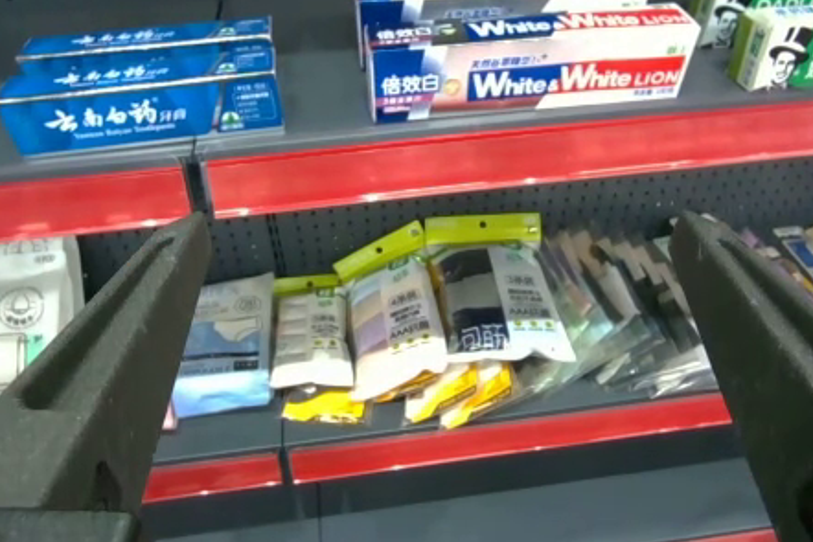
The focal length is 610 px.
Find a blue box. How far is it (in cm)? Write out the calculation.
Position in the image: (103, 107)
Edge pixels: (135, 65), (142, 144)
Size in the image = sqrt((142 - 135)^2 + (144 - 65)^2) = 79 px
Real size: about 5.2 cm
Depth = focal length * real size / size in the image = 610 * 5.2 / 79 = 40.2 cm
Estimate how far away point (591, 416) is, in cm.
68.5
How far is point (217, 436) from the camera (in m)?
0.714
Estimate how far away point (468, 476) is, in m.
0.984
